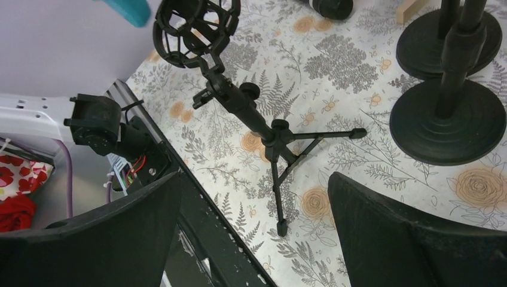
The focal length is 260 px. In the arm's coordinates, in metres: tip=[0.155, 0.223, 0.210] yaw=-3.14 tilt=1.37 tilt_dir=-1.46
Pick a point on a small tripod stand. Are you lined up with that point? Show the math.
Small tripod stand: at (237, 98)
Where the gripper would land if lowered straight down: (336, 229)
Error right in the picture: about -0.032 m
Error up in the picture: about 0.086 m
Picture right, in the arm's axes = (cos(yaw), sin(yaw)) = (cos(-3.14), sin(-3.14)) = (-1.000, -0.002)
Picture up, in the arm's axes = (-sin(yaw), cos(yaw)) = (0.002, -1.000)
Move = error right * picture right + error up * picture up = -0.032 * (-1.000, -0.002) + 0.086 * (0.002, -1.000) = (0.032, -0.086) m
Target = tip + move = (0.155, 0.223) + (0.032, -0.086) = (0.187, 0.137) m
Length of the move = sqrt(0.032^2 + (-0.086)^2) = 0.092 m
Lined up (within 0.02 m)? 0.092 >= 0.02, so no
